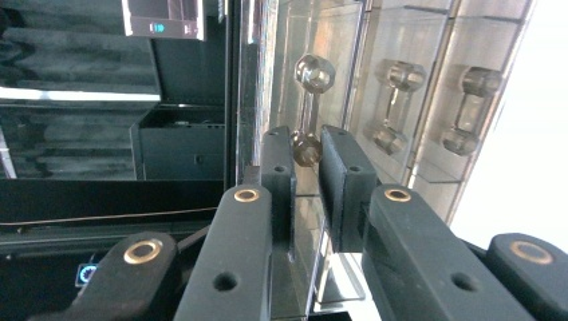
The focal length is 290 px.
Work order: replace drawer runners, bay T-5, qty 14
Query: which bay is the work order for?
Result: The work order is for bay T-5.
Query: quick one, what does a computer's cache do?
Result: It keeps recently or often used data close at hand so it can be fetched faster.
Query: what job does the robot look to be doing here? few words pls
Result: Opening or closing a clear drawer
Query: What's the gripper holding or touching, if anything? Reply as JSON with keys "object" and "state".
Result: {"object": "clear knobbed handle", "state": "between the fingers, contact not certain"}
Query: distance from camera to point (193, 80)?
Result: Somewhere near 59.9 inches.
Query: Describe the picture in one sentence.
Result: A close-up, turned on its side, of a black two-finger gripper in front of clear plastic compartments with see-through knobbed handles, with dark equipment and a few small lights off to one side.
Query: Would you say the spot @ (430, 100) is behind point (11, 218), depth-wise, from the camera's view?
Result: No
